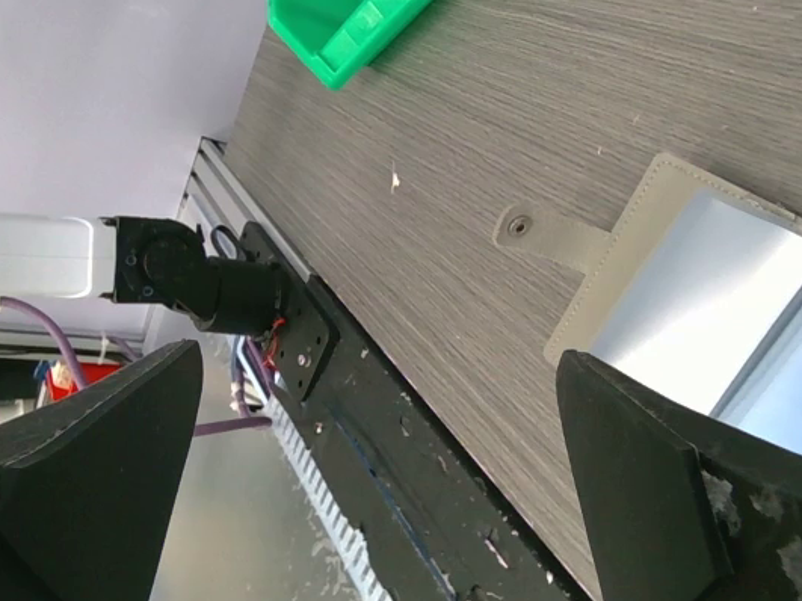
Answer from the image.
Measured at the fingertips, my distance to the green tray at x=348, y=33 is 35 cm.
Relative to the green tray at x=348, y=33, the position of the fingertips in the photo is lower.
